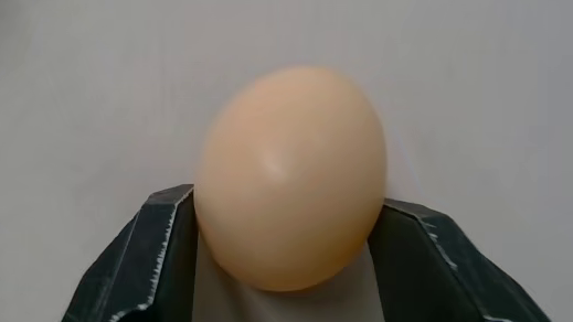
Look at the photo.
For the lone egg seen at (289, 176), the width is 4 cm.
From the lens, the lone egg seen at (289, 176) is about 8 cm away.
